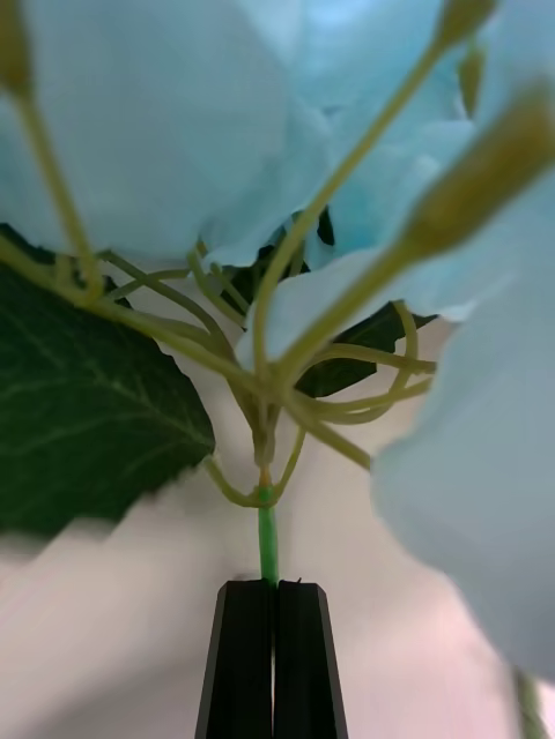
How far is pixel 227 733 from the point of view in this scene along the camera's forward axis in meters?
0.072
